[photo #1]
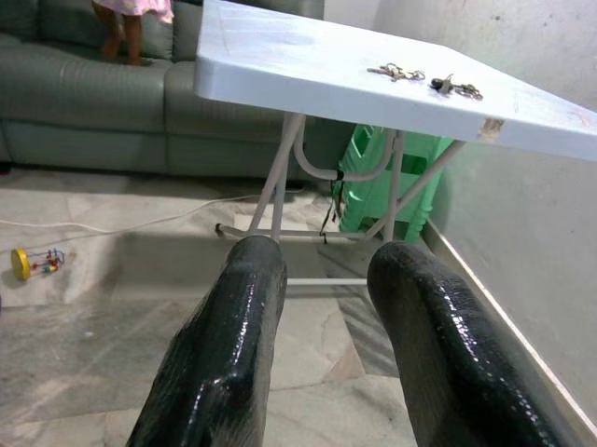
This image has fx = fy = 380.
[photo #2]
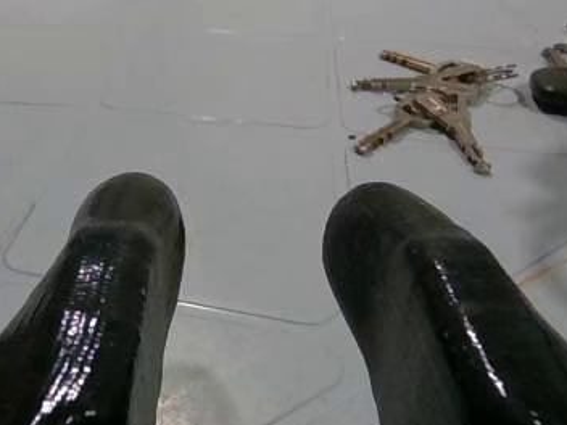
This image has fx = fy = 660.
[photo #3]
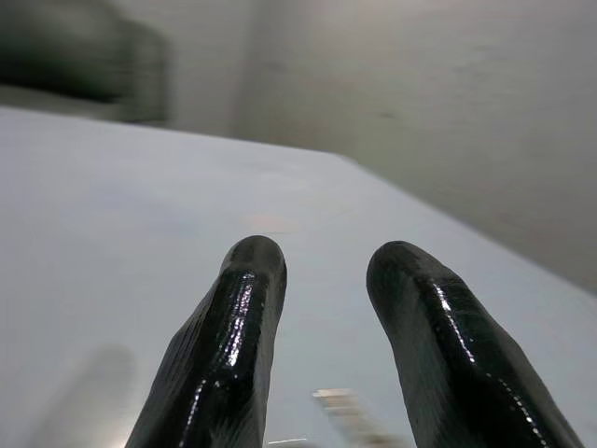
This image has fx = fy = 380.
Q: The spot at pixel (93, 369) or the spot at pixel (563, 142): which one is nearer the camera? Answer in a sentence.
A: Between the spot at pixel (563, 142) and the spot at pixel (93, 369), the nearer to the camera turns out to be the spot at pixel (93, 369).
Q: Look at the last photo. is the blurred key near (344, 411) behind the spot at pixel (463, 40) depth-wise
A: No.
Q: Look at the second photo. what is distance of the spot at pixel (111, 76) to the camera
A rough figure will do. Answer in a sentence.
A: The spot at pixel (111, 76) appears at a camera distance of 33 centimetres.
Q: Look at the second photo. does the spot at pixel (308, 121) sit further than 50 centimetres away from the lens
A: No.
